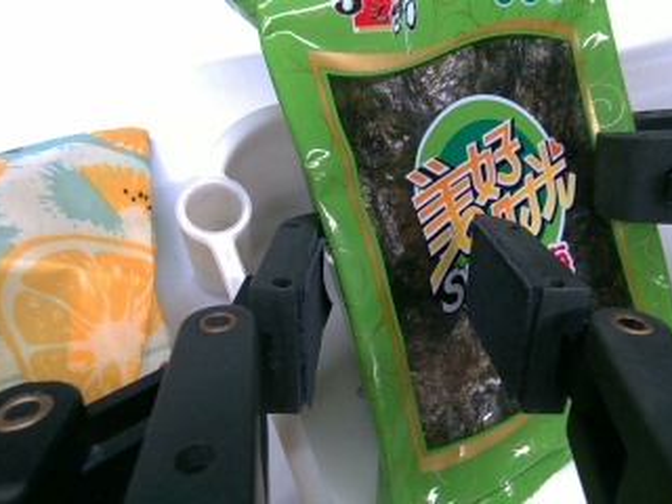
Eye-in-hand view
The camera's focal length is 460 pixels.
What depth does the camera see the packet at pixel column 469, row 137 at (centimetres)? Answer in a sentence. Measured from the camera, the packet at pixel column 469, row 137 is 11.0 centimetres away.
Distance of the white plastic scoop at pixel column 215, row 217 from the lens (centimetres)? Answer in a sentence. The depth of the white plastic scoop at pixel column 215, row 217 is 10.6 centimetres.
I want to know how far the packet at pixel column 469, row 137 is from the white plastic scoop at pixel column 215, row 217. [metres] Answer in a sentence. Between the packet at pixel column 469, row 137 and the white plastic scoop at pixel column 215, row 217, the distance is 0.064 metres.
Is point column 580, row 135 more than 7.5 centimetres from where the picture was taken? yes
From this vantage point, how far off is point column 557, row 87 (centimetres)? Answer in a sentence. The distance between the lens and point column 557, row 87 is 11.9 centimetres.
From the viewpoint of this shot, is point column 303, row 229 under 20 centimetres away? yes
